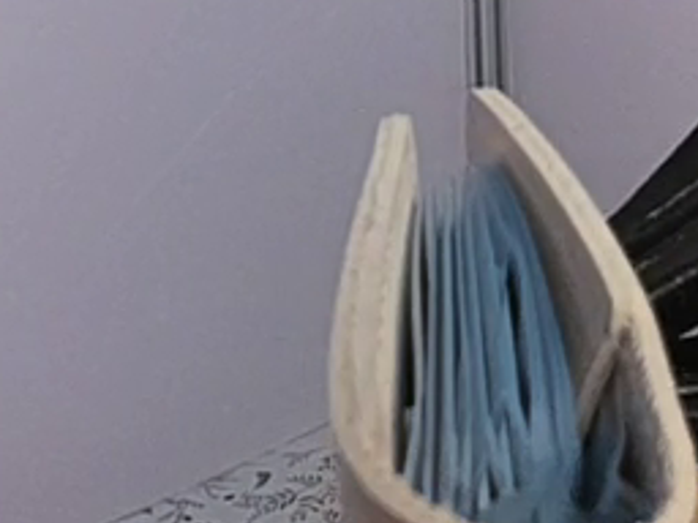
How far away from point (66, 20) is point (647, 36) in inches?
19.29

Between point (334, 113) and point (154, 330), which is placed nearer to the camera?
point (154, 330)

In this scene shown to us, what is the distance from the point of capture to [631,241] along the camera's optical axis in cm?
13.7

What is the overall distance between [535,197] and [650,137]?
0.77 m

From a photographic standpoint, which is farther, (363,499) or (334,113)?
(334,113)

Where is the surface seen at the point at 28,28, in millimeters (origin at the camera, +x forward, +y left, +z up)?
(613, 228, 156)

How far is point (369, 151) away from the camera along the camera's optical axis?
851 millimetres

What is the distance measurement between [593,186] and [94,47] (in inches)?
18.99

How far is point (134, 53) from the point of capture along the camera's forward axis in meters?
0.67

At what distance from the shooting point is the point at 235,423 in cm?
81.9

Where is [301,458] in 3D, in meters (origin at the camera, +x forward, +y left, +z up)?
(0.831, 0.045, -0.179)

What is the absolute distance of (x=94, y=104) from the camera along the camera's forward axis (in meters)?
0.66

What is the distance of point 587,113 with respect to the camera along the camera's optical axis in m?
0.85

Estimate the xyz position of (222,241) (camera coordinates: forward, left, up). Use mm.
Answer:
(766, 105, 16)

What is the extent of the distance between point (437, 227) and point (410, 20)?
0.80 meters

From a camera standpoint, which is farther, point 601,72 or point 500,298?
point 601,72

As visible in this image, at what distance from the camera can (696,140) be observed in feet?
0.50

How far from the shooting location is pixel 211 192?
29.44 inches

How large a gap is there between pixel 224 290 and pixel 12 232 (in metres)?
0.20

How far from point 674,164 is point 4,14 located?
0.56 meters

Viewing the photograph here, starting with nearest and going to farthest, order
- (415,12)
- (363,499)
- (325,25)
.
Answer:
1. (363,499)
2. (325,25)
3. (415,12)

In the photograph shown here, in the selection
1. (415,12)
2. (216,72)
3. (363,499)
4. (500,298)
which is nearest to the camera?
(363,499)

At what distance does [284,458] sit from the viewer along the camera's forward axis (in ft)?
2.74
